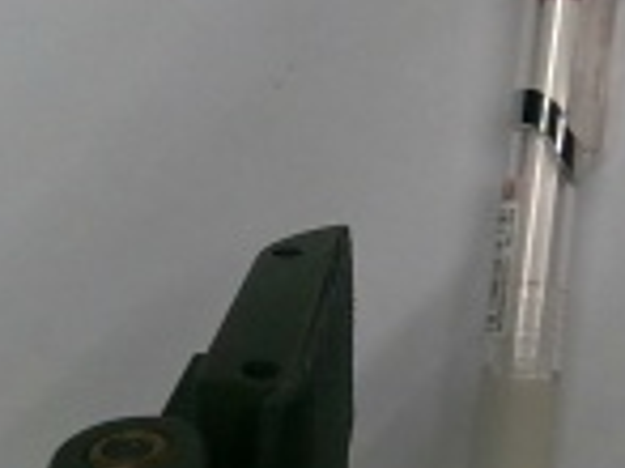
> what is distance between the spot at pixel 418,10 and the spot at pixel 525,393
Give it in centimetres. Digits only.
6.4
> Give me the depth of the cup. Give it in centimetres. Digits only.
cup not found
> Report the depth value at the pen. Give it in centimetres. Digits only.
14.0
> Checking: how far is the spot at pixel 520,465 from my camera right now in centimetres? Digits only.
13.6
